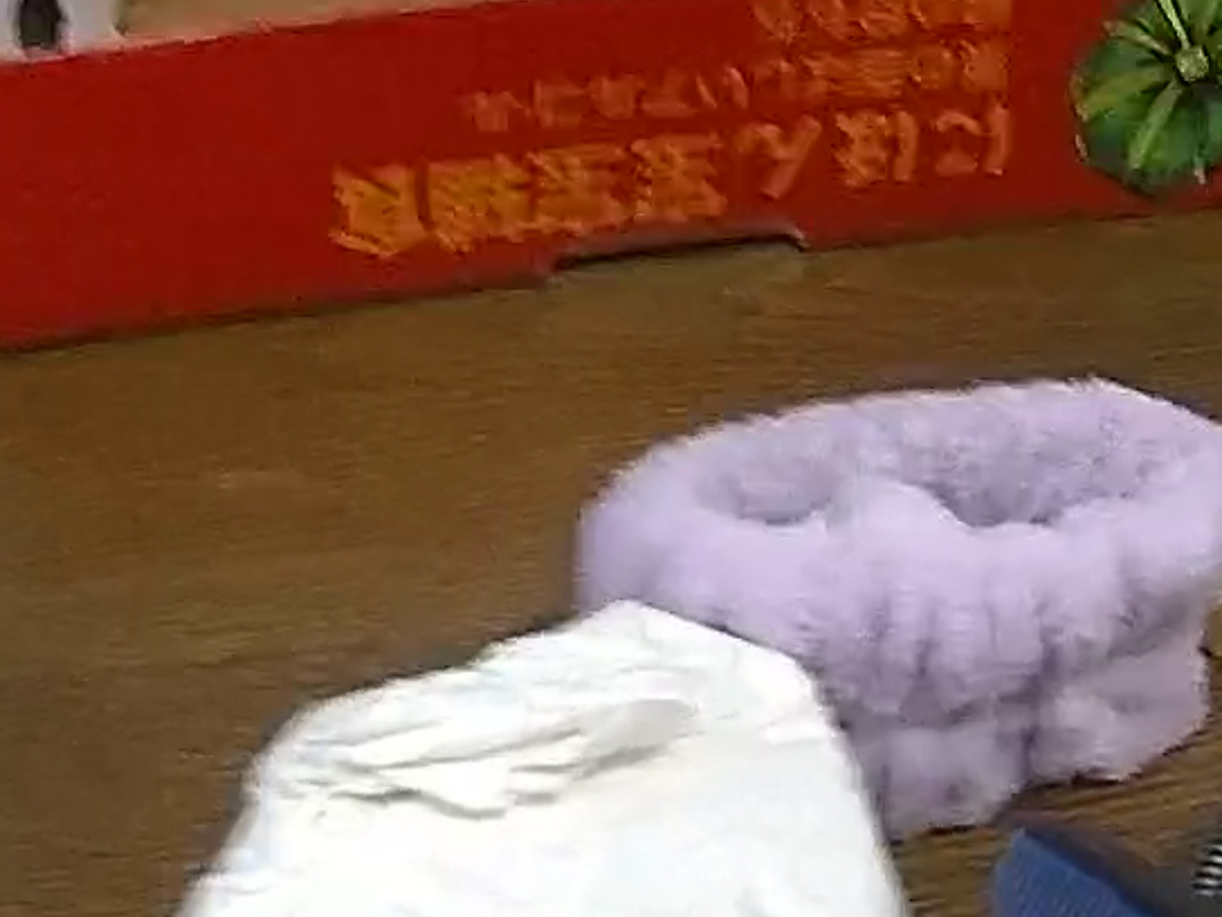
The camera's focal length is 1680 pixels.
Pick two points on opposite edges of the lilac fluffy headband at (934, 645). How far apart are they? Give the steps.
Actual span ≈ 6.3 cm
Edge pixels: (899, 393), (960, 823)
Apparent span = √((960 - 899)² + (823 - 393)²) = 434 px
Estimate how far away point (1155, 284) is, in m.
0.358
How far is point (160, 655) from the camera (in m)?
0.288
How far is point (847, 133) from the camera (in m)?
0.361
